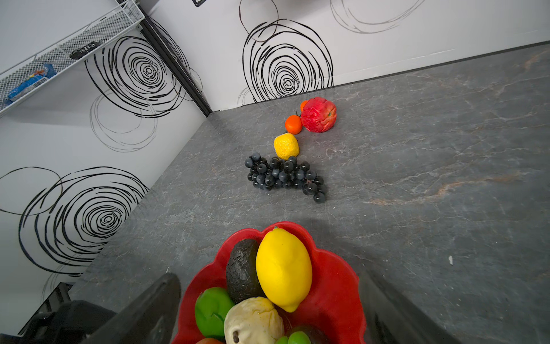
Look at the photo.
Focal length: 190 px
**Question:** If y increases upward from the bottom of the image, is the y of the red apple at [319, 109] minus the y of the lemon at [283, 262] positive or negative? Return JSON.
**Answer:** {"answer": "positive"}

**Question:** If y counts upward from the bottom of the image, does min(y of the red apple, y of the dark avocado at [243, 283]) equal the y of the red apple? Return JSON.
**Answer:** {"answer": "no"}

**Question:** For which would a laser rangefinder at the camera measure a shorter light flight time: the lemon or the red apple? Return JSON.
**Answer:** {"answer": "the lemon"}

